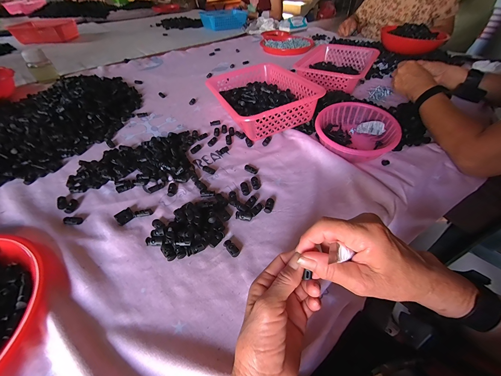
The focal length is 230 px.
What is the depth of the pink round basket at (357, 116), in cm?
50.9
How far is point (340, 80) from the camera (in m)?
0.738
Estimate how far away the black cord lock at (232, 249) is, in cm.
34.4
